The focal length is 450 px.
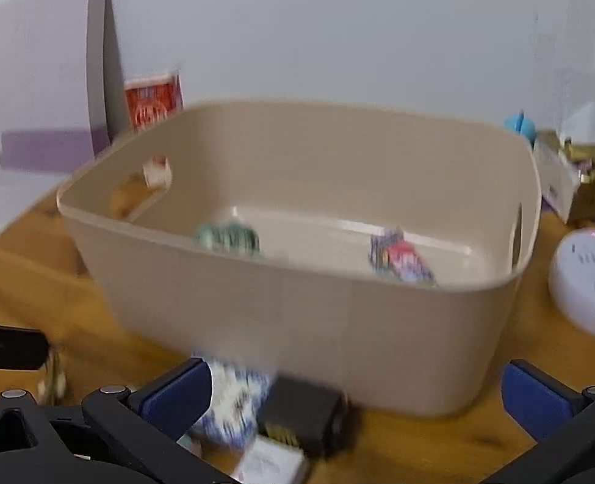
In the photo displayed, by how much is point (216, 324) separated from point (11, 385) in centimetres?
20.2

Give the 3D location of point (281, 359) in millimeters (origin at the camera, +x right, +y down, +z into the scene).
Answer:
(-10, 64, 243)

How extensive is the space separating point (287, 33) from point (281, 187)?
32.0cm

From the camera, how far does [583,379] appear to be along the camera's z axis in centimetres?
25.1

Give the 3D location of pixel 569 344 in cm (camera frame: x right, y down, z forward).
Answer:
(19.0, 7.3, 27.6)

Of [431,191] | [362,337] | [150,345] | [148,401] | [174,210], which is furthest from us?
[174,210]

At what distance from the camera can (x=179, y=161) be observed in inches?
15.63

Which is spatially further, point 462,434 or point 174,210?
point 174,210

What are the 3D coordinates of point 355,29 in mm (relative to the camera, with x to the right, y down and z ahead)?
(72, -292, 576)

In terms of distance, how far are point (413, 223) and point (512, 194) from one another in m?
0.101

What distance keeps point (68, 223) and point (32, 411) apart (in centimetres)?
21.0

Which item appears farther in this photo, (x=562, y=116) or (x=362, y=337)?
(x=562, y=116)

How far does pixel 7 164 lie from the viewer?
2.923ft

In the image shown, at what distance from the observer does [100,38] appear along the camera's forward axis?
2.296 ft

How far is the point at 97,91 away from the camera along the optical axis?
73.2 cm

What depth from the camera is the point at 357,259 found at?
376 millimetres

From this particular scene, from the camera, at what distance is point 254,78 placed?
26.75 inches

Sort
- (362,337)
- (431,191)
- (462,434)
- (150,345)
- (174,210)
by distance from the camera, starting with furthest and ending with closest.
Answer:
1. (174,210)
2. (431,191)
3. (150,345)
4. (462,434)
5. (362,337)

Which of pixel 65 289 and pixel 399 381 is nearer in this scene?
pixel 399 381

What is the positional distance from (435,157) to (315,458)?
23.8 centimetres

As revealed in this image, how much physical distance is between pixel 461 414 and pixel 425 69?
1.549ft

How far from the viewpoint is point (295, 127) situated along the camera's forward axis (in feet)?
1.256

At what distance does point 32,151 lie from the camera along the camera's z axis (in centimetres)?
82.9
